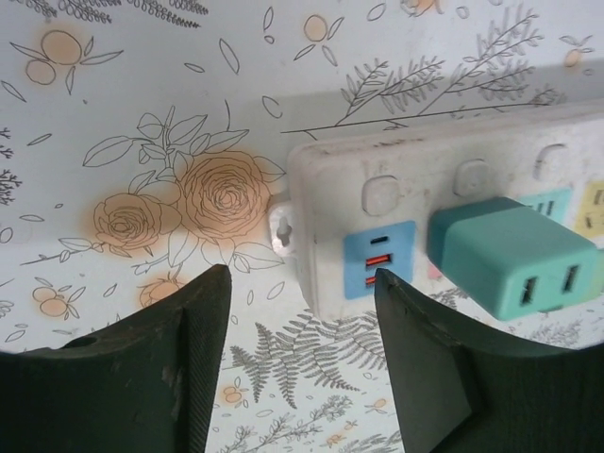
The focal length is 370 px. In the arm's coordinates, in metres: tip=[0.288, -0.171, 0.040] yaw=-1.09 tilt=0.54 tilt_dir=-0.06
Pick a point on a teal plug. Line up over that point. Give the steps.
Teal plug: pixel (516, 261)
Spot straight below the gripper: (285, 245)
Gap right in the picture ≈ 0.061 m
Gap up in the picture ≈ 0.018 m, ignoring height (the point only appears below the landing spot because of the viewpoint)
Picture right, in the arm's axes = (cos(yaw), sin(yaw)) = (cos(-1.09), sin(-1.09)) = (0.462, -0.887)
Picture up, in the arm's axes = (-sin(yaw), cos(yaw)) = (0.887, 0.462)
Move = gap right × picture right + gap up × picture up = 0.061 × (0.462, -0.887) + 0.018 × (0.887, 0.462) = (0.044, -0.046) m
New position = tip + move = (0.288, -0.171) + (0.044, -0.046) = (0.332, -0.217) m
Length of the move = √(0.044² + (-0.046)²) = 0.064 m
Lined up already (within 0.02 m)? 0.064 ≥ 0.02, so no
